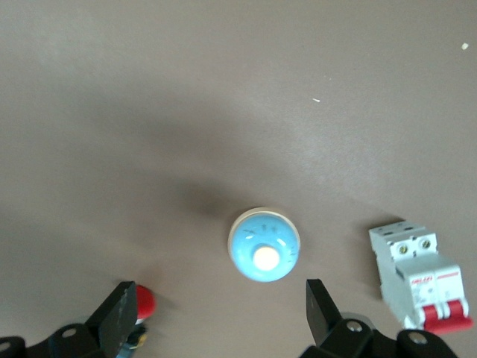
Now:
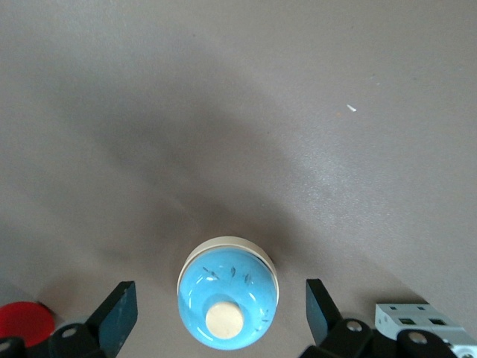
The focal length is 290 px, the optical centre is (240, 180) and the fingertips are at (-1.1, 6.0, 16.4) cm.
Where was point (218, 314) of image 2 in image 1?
[261, 254]
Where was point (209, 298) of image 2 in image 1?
[253, 248]
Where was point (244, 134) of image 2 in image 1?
[247, 136]
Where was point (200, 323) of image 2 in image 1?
[251, 265]
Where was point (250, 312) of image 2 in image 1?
[281, 250]
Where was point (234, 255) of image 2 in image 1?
[262, 217]
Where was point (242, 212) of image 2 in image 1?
[260, 189]
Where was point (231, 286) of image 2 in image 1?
[265, 235]
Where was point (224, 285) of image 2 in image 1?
[260, 236]
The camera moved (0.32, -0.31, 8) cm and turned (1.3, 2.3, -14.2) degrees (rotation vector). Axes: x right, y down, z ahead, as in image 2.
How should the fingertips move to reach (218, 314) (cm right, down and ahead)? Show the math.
Same point in image 1: (261, 254)
Lens distortion: small
With the camera's turn undone = (261, 254) rotated by (-1.3, -2.3, 14.2) degrees = (230, 262)
Parallax in y = 262 - 314 = -52 px
Pixels from centre = 262 - 180 = 82 px
Depth = (focal length * move down - pixels from centre * move ahead) / parallax = (290 * (-0.31) - 82 * 8) / (-52) = (-89.9 - 656) / (-52) = -745.9 / (-52) = 14.3 cm
Right of the camera = (x - centre x) * depth / focal length = (218 - 240) * 14.3 / 290 = -1.1 cm
Down from the camera = (y - centre y) * depth / focal length = (314 - 180) * 14.3 / 290 = 6.6 cm
Offset = (right, down, depth) - fingertips = (-1.1, 6.6, 14.3) - (-1.1, 6.0, 16.4) = (0.0, 0.6, -2.1) cm
Between the fingers? yes
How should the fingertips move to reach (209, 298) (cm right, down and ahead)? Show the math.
Same point in image 1: (253, 248)
Lens distortion: small
With the camera's turn undone = (253, 248) rotated by (-1.3, -2.3, 14.2) degrees = (224, 255)
Parallax in y = 255 - 298 = -43 px
Pixels from centre = 255 - 180 = 75 px
Depth = (focal length * move down - pixels from centre * move ahead) / parallax = (290 * (-0.31) - 75 * 8) / (-43) = (-89.9 - 600) / (-43) = -689.9 / (-43) = 16.0 cm
Right of the camera = (x - centre x) * depth / focal length = (209 - 240) * 16.0 / 290 = -1.7 cm
Down from the camera = (y - centre y) * depth / focal length = (298 - 180) * 16.0 / 290 = 6.5 cm
Offset = (right, down, depth) - fingertips = (-1.7, 6.5, 16.0) - (-1.1, 6.0, 16.4) = (-0.6, 0.5, -0.4) cm
Between the fingers? yes
